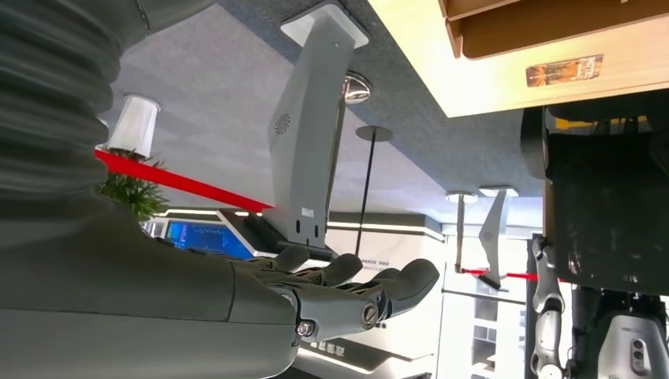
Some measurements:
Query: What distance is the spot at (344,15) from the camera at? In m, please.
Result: 1.38 m
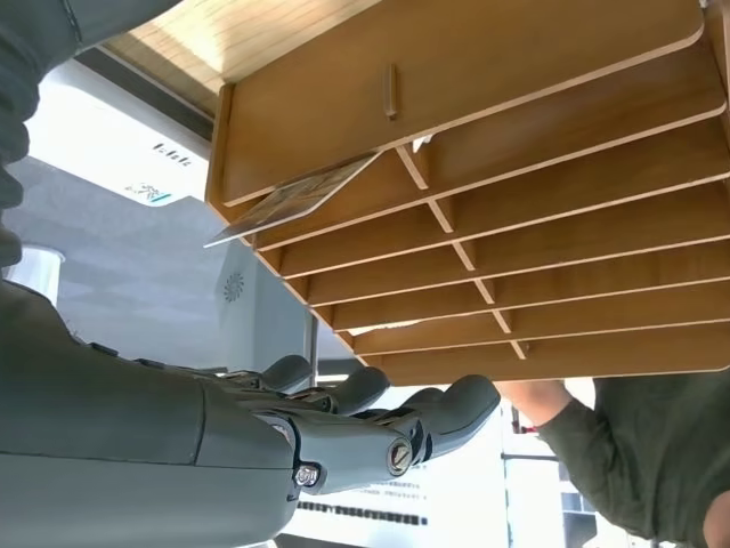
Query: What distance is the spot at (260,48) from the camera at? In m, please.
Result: 0.24 m
